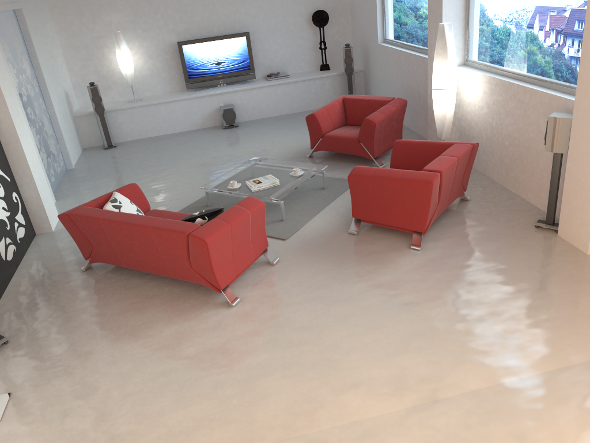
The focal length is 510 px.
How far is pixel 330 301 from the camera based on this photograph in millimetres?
4300

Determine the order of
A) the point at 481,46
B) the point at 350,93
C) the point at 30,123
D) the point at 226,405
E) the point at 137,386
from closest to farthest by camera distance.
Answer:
1. the point at 226,405
2. the point at 137,386
3. the point at 481,46
4. the point at 30,123
5. the point at 350,93

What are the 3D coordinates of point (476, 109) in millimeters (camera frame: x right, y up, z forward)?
(2209, 1355, 6208)

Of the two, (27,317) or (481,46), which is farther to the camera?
(481,46)

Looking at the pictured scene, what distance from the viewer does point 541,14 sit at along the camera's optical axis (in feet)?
16.3

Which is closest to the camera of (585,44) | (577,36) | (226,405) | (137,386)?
(226,405)

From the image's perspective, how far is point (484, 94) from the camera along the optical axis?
19.6ft

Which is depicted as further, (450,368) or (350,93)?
(350,93)

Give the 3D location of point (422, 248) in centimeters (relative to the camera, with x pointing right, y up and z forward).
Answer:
(122, -26, 490)

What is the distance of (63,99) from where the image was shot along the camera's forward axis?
8770 mm

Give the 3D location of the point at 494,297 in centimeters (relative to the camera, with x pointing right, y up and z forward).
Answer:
(160, -61, 410)

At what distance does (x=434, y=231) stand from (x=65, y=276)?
3.77 m

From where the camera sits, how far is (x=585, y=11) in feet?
14.5

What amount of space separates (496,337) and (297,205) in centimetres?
300

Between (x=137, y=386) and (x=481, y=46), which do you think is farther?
(x=481, y=46)

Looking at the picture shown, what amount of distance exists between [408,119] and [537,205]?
11.0ft

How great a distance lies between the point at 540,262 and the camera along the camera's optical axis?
447 centimetres

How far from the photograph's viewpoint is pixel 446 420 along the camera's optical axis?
3082 millimetres

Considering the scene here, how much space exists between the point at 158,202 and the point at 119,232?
2205 mm

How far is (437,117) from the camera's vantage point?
6319 mm

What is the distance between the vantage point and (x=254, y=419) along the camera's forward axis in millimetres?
3263

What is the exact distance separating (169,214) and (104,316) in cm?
130

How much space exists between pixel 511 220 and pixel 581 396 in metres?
2.38
